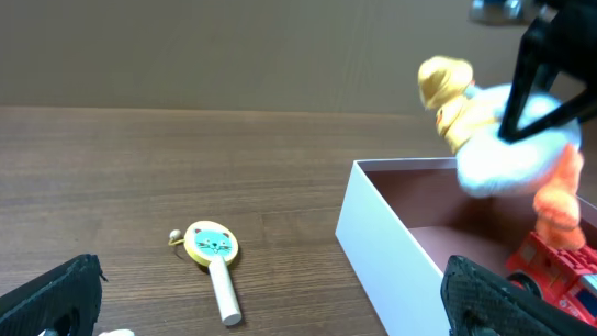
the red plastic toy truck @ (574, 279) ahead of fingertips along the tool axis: 4.9 inches
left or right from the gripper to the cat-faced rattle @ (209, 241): left
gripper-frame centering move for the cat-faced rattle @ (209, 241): left 2.3 inches / down 5.6 inches
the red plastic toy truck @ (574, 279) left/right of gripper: right
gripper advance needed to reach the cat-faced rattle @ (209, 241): 6.9 inches
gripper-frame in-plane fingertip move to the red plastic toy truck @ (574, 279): right 8.8 inches / down 5.2 inches
